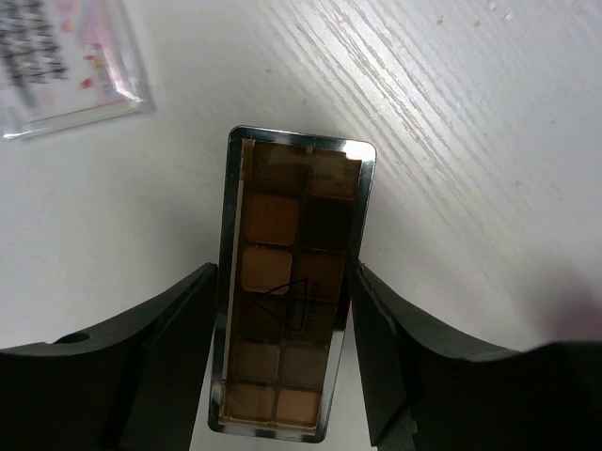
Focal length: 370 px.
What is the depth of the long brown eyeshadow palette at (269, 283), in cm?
14.1
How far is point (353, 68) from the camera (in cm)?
14.4
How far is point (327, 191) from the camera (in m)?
0.131
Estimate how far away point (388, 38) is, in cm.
14.0
